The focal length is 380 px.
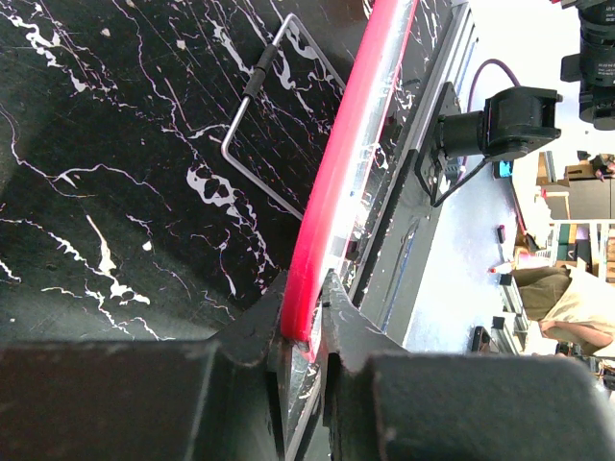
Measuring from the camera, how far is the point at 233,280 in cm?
28.4

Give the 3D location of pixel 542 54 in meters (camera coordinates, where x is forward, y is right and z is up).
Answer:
(0.754, 0.475, 0.366)

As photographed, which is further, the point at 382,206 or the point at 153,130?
the point at 382,206

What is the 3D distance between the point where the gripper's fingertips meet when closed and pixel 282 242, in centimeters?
17.6

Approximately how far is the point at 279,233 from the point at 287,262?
0.028 metres

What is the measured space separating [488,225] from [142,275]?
747 mm

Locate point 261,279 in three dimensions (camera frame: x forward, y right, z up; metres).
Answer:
(0.307, -0.038, -0.038)

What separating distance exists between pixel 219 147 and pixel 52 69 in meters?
0.108

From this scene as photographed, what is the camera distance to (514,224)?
3.187 ft

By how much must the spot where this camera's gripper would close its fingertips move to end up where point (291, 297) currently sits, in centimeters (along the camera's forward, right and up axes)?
(-4.4, -0.3, 0.2)

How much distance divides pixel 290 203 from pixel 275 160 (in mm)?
40

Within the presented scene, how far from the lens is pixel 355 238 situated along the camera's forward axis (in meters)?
0.415

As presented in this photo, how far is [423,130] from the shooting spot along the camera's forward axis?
20.98 inches

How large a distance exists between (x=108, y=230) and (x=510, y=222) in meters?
0.962

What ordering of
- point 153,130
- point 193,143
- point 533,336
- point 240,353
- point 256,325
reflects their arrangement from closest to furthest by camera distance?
point 240,353 < point 256,325 < point 153,130 < point 193,143 < point 533,336

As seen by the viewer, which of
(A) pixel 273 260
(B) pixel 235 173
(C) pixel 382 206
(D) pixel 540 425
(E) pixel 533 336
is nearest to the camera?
(D) pixel 540 425

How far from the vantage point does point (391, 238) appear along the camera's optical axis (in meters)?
0.471

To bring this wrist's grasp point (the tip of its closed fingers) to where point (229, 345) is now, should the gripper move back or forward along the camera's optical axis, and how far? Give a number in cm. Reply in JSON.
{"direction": "back", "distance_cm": 6.9}

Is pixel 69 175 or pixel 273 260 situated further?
pixel 273 260

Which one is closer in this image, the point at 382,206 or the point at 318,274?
the point at 318,274

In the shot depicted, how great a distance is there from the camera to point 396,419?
1.55 inches

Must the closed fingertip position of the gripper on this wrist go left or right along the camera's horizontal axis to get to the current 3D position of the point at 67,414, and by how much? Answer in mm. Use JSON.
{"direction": "left", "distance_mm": 18}

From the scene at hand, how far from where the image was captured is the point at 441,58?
59.6cm

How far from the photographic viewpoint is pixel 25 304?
18.5 cm

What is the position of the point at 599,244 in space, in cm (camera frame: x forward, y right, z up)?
(352.2, 276.0, -9.9)

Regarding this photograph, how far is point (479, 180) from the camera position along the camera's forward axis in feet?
2.429

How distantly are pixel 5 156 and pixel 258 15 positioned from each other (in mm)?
212
